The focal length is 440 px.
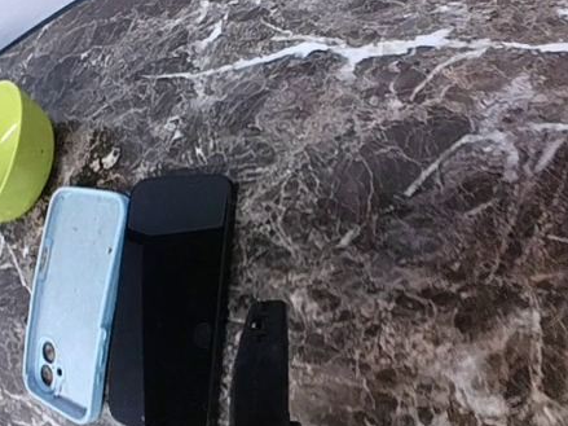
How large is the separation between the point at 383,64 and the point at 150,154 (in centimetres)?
14.9

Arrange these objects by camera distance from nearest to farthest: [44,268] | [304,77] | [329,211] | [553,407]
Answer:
[553,407] → [329,211] → [304,77] → [44,268]

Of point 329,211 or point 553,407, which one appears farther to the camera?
point 329,211

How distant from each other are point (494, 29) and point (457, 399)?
0.178m

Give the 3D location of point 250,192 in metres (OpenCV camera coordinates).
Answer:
(-0.018, -0.011, 0.232)

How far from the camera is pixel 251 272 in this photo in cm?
22.2

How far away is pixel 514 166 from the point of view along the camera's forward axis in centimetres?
18.2

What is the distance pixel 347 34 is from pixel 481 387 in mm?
189

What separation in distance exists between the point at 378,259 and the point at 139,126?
0.176 m

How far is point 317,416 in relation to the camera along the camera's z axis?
19.4 cm

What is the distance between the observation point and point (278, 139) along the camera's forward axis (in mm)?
232

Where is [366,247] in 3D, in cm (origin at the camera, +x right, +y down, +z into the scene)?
(3.8, 1.6, 20.2)

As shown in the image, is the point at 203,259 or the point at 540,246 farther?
the point at 203,259

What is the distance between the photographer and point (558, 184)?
6.75 inches

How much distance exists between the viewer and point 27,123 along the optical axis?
0.855 ft

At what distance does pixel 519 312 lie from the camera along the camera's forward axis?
16.9cm

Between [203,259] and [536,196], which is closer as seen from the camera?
[536,196]

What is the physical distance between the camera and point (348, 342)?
0.643 ft

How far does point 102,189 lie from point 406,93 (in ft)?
0.620

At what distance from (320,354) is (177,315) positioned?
0.260 ft

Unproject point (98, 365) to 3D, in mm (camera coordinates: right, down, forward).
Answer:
(-111, 92, 241)

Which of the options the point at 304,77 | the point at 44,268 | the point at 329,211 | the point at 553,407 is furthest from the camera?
the point at 44,268

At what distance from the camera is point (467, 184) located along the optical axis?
18.9 cm
